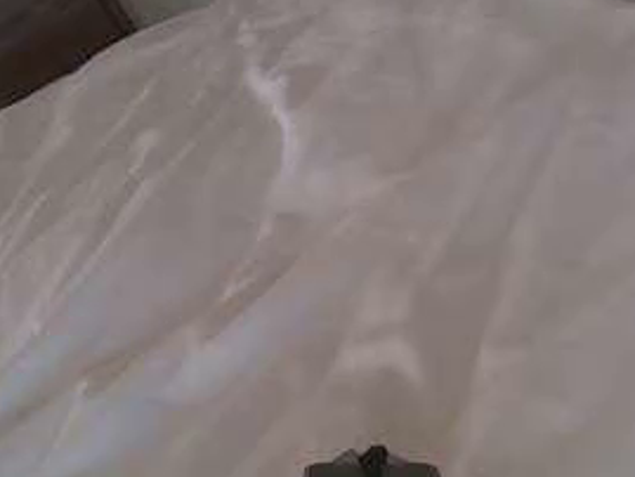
Estimate the camera's range to the point at (138, 194). Use meters. Return JSON. -> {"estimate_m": 0.717}
Of the point at (319, 409) and the point at (525, 133), which lies nearer to the camera? Return JSON. -> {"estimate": "point at (319, 409)"}
Estimate the true distance between the point at (319, 409) and the point at (138, 194). Use meters. Return JSON. -> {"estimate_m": 0.386}
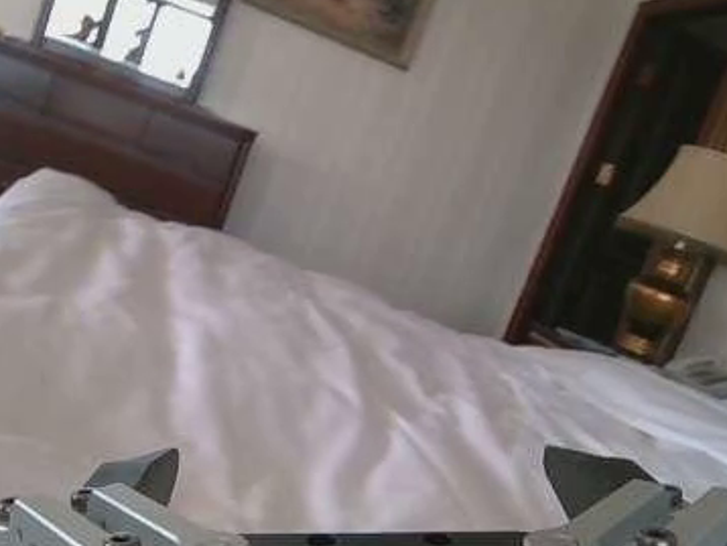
Estimate the camera's range to the point at (327, 208). Use meters. Return JSON. -> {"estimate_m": 3.672}
Of the point at (246, 197) and the point at (265, 510), which lies nearer to the camera? Return JSON. -> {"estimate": "point at (265, 510)"}
Estimate the true distance between the point at (246, 197) and the point at (327, 208). Use meters. Return JSON. -> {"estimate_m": 0.375}
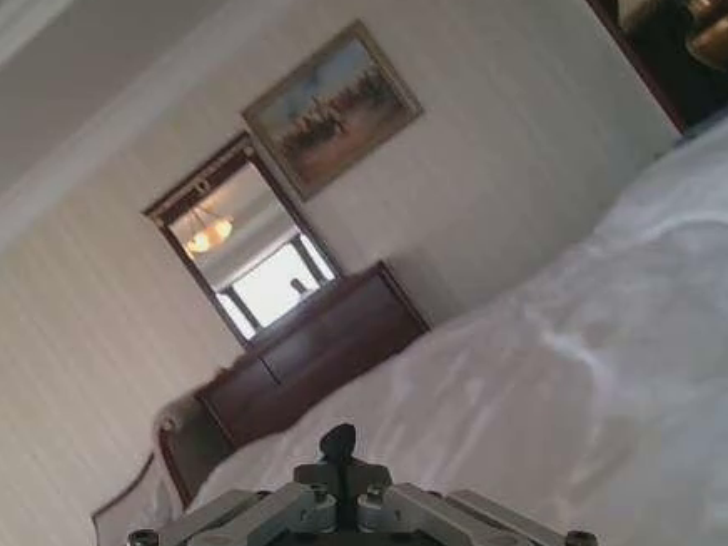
Estimate the camera's range to the point at (645, 204). Use meters. Return JSON. -> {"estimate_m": 1.169}
Of the point at (171, 393) and the point at (359, 384), which lies nearer to the camera? Return JSON. -> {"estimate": "point at (359, 384)"}
Estimate the true distance between the point at (421, 30) and the point at (645, 204). Use meters. Return JSON. -> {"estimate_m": 2.650}
